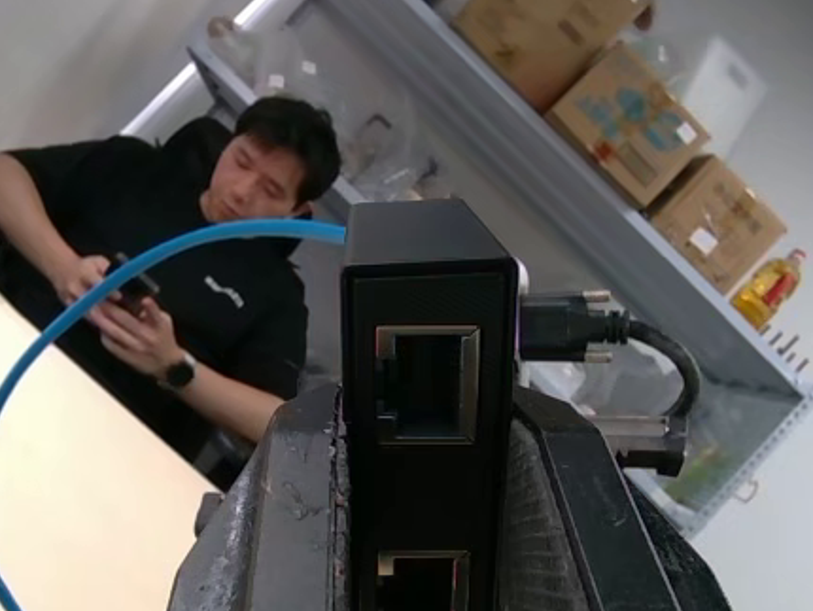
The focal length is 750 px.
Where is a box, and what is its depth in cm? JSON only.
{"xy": [622, 120], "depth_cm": 142.9}
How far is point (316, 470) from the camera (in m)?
0.075
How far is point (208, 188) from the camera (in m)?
1.257
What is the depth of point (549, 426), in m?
0.082
